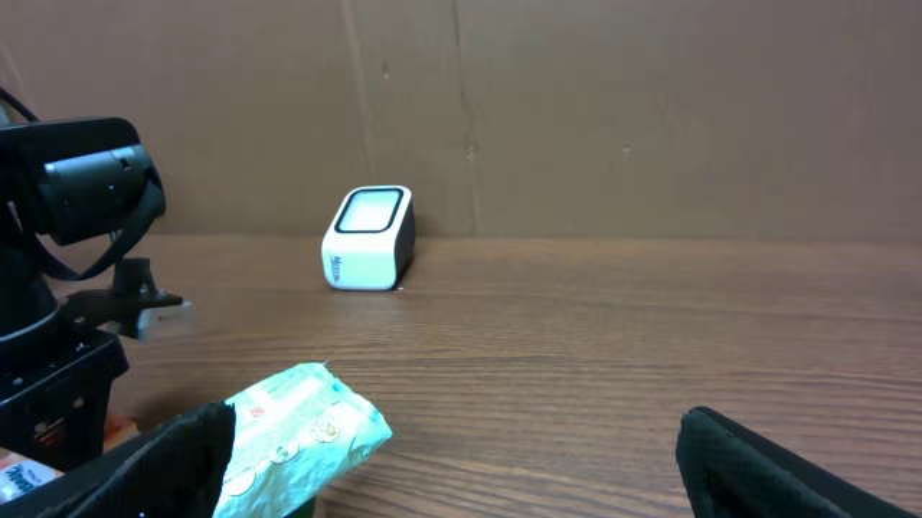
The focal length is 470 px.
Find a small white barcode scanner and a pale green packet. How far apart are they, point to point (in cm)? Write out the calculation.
Small white barcode scanner: at (369, 239), depth ~ 52.2 cm
Pale green packet: at (311, 429), depth ~ 21.7 cm
Difference in the image plane ~ 10.4 cm
Depth difference = 52.2 - 21.7 = 30.5 cm
Total distance = sqrt(difference in the image plane**2 + depth difference**2) = sqrt(10.4**2 + 30.5**2) = 32.2 cm
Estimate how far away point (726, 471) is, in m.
0.078
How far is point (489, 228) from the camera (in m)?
0.643
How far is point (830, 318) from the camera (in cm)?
40.6
